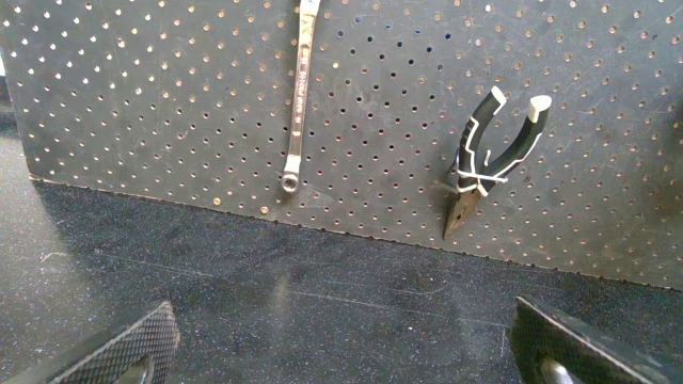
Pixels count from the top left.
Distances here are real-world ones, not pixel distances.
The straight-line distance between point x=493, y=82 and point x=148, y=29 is 31 centimetres.
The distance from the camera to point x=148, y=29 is 30 centimetres.
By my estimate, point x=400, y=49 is 29 centimetres from the camera.
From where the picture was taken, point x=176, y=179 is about 37 centimetres away.
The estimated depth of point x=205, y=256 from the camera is 32 centimetres.
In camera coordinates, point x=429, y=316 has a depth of 30 centimetres.
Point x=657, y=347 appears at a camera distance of 31 centimetres.
